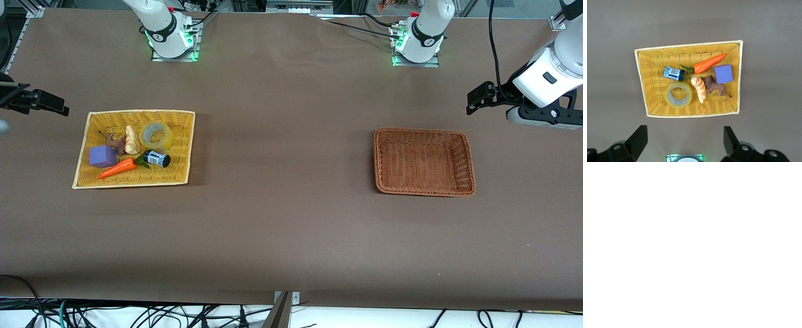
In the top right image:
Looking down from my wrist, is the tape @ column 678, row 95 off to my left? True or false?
True.

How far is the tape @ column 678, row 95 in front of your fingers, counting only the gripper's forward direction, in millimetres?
409 millimetres.

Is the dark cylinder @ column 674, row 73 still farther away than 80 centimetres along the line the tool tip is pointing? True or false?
False.

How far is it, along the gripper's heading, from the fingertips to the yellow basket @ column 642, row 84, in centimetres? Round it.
34 centimetres.

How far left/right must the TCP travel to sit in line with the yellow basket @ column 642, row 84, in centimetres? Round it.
Left by 19 centimetres.

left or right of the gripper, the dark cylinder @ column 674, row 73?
Left.

